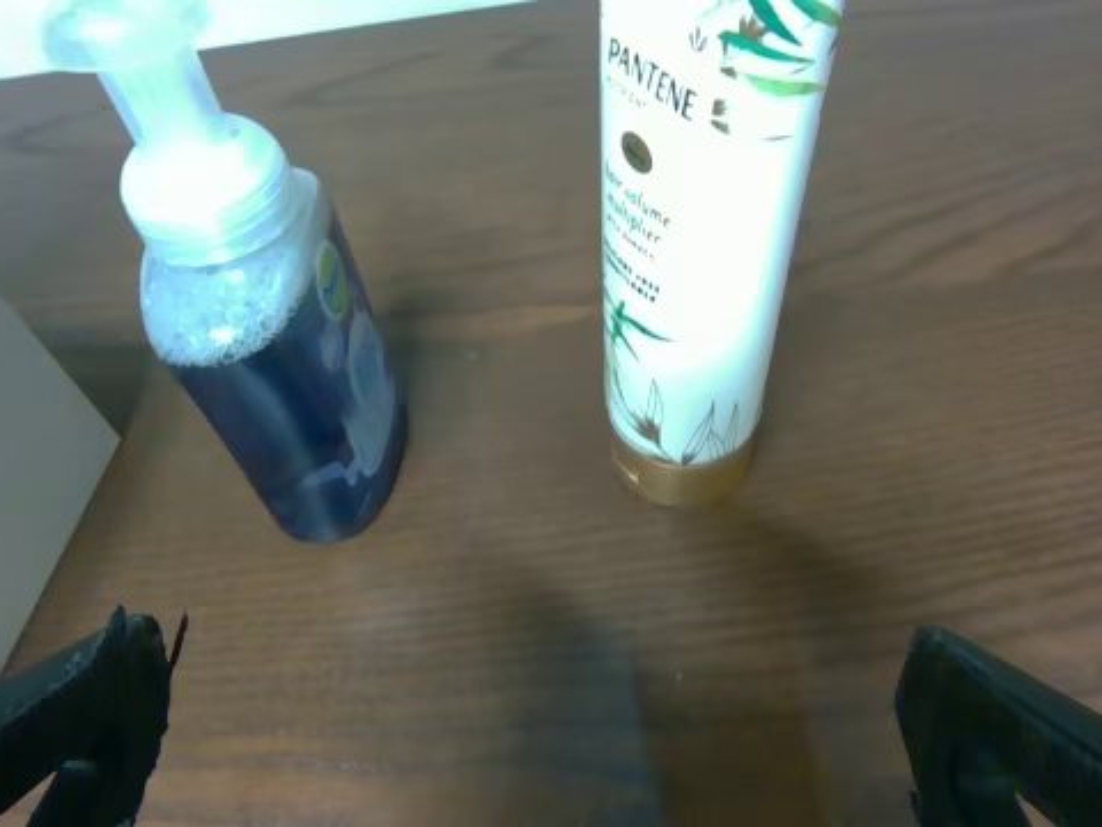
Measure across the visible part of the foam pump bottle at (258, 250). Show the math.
Physical size ≈ 5.6 cm
Edges: (142, 293), (338, 222)
Apparent size = √((338 - 142)² + (293 - 222)²) = 208 px
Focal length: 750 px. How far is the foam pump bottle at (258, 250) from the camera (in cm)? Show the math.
Depth = focal length × physical size / apparent size = 750 × 5.6 / 208 = 20.2 cm
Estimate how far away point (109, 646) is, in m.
0.084
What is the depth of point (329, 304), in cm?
21.1
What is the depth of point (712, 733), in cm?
20.3
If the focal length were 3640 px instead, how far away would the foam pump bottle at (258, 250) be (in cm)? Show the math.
Depth = focal length × physical size / apparent size = 3640 × 5.6 / 208 = 98.0 cm
